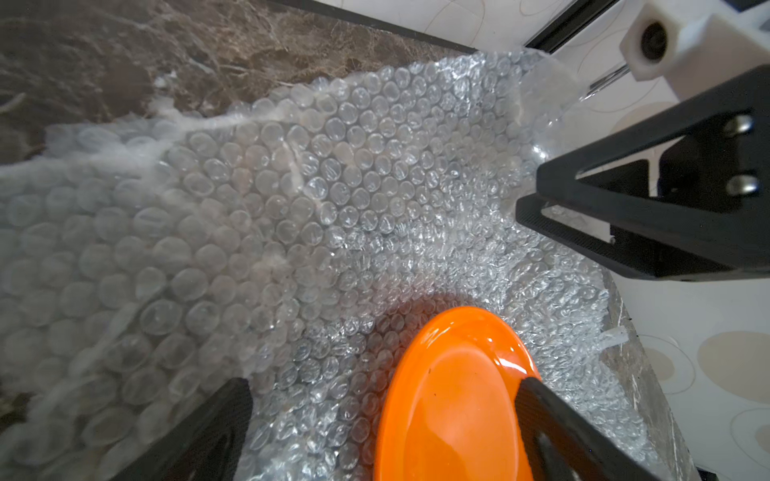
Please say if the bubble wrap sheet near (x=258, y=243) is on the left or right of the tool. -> For the bubble wrap sheet near (x=258, y=243), it's left.
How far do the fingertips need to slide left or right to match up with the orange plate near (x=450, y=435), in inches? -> 1.6 in to the right, approximately.
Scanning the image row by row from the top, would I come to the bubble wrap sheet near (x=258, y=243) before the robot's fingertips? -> Yes.
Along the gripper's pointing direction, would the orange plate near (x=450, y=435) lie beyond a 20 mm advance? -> yes
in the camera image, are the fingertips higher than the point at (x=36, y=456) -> Yes.
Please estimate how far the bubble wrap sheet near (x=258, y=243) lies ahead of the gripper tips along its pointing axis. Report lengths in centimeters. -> That'd be 5.2 cm.
